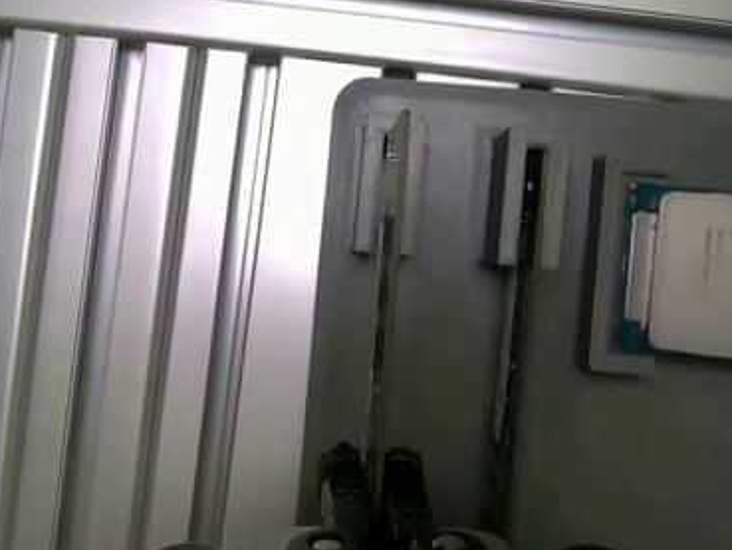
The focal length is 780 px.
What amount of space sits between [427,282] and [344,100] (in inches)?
2.23

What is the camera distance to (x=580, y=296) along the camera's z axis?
222 millimetres

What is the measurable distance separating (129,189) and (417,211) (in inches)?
3.24

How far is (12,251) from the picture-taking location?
218mm

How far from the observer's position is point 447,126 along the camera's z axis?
0.22 metres

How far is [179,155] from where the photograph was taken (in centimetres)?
22.1

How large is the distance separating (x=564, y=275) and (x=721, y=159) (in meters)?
0.05

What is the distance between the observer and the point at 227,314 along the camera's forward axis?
0.22 metres

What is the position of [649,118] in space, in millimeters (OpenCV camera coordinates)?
(78, -44, 222)

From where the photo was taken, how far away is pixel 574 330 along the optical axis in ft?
0.73

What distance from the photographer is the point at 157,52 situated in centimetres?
21.9

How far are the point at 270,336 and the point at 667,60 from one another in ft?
0.45

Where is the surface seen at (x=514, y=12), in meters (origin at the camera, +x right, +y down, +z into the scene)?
(0.043, -0.076, 0.227)

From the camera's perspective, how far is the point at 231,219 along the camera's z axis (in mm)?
223

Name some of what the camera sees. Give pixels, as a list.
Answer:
- ram [379,320]
